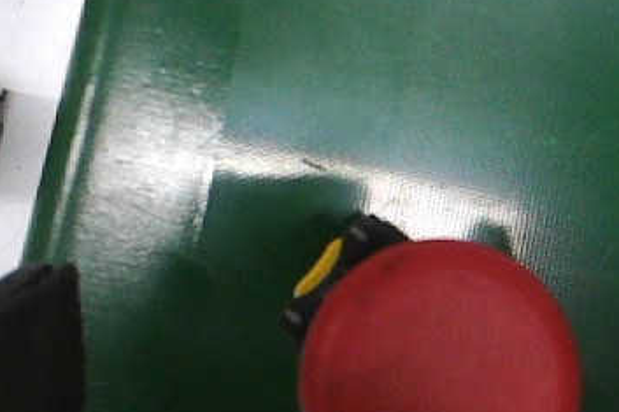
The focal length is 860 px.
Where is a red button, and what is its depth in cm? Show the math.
Location: (442, 381)
Endpoints: (298, 385), (581, 385)
Apparent size = 581 - 298 = 283 px
True size: about 4.2 cm
Distance = focal length * true size / apparent size = 860 * 4.2 / 283 = 12.8 cm
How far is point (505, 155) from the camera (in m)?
0.192
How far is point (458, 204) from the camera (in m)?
0.190
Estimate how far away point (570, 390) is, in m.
0.128
